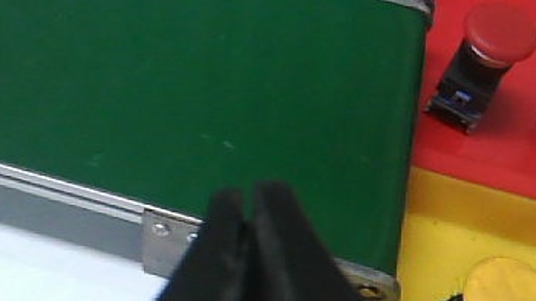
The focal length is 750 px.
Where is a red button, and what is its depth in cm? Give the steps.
Location: (498, 28)
Endpoints: (475, 6), (526, 57)
Size in pixels = √((526 - 475)² + (57 - 6)²) = 72 px
True size ≈ 3.6 cm
Distance from the camera = focal length × true size / size in pixels = 750 × 3.6 / 72 = 37.5 cm
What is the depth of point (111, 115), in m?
0.34
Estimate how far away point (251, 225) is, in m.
0.10
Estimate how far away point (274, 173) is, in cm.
33.7
